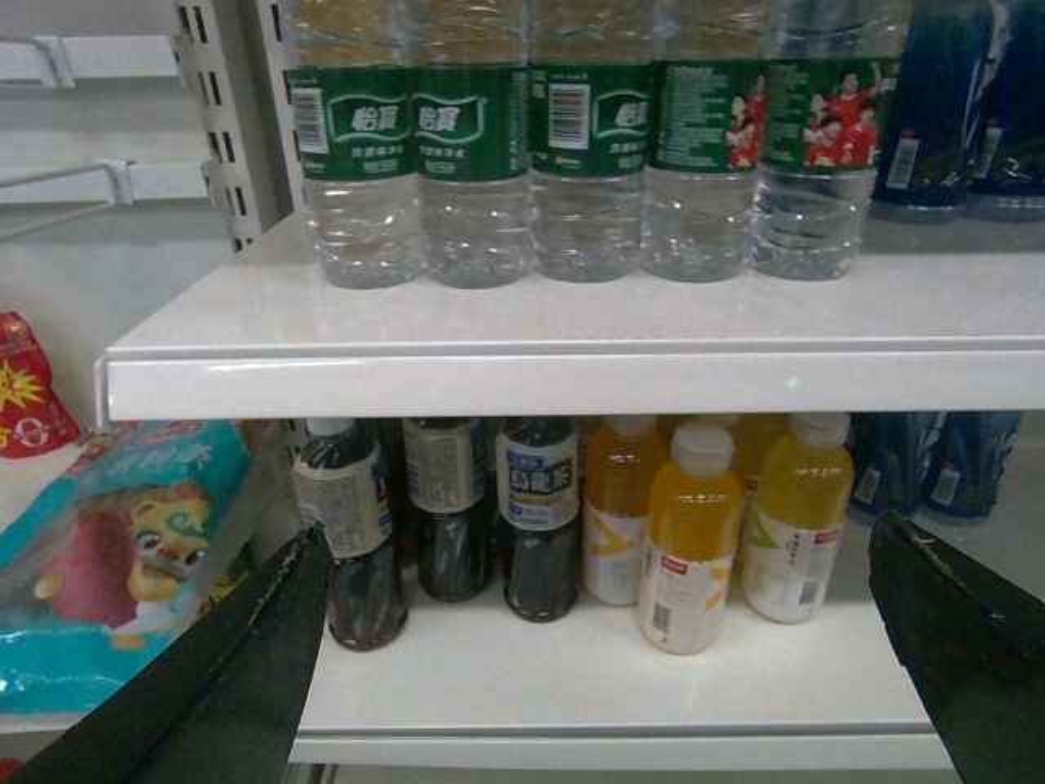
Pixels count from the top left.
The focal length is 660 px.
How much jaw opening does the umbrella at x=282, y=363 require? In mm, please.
The camera can't see the umbrella from here.
